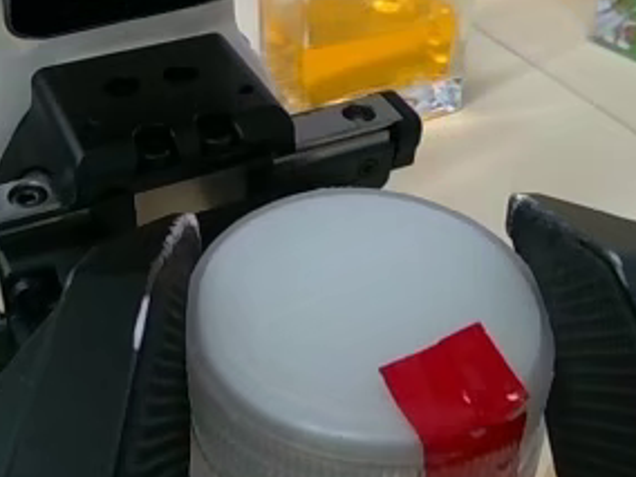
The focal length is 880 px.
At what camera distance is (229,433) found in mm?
80

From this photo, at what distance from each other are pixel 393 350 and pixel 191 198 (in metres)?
0.067

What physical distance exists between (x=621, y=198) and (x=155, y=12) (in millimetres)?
312

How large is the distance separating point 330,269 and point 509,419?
23mm

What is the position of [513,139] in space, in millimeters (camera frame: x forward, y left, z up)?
(434, -96, 49)

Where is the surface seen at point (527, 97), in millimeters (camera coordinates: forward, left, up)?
(461, -109, 74)

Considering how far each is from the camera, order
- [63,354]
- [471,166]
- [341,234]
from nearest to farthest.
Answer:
[63,354], [341,234], [471,166]

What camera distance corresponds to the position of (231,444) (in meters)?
0.081

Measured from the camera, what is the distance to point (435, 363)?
7.9 cm

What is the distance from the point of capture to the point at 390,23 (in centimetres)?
40.0

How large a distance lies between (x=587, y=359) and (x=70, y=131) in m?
0.087

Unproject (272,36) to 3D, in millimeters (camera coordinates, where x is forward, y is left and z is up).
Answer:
(413, 22, 97)

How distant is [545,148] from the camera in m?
0.431

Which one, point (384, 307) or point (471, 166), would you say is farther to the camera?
point (471, 166)

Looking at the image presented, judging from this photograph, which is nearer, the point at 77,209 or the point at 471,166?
the point at 77,209

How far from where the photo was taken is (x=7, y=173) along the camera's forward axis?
0.152 meters

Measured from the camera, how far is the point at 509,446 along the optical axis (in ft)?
0.258

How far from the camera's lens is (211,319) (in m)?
0.085

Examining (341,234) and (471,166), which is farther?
(471,166)

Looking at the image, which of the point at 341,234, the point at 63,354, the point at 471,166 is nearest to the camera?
the point at 63,354

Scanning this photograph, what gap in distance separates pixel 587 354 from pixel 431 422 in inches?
0.60

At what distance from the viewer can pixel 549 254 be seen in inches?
3.44

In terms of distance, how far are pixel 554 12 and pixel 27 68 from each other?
1.440 ft
